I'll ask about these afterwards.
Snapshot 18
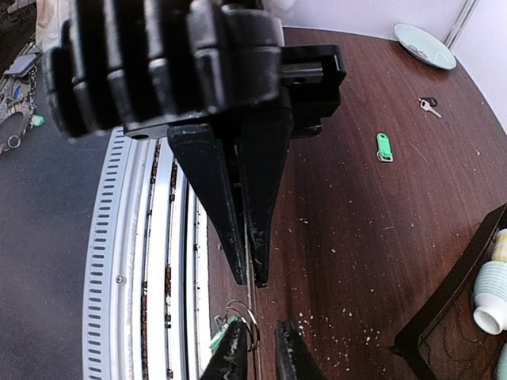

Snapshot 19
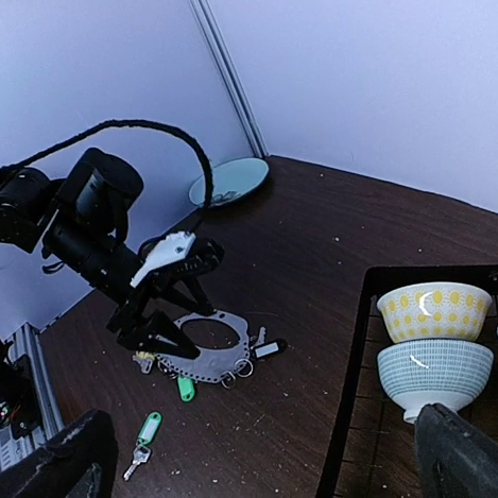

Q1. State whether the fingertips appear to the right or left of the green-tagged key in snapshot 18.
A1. left

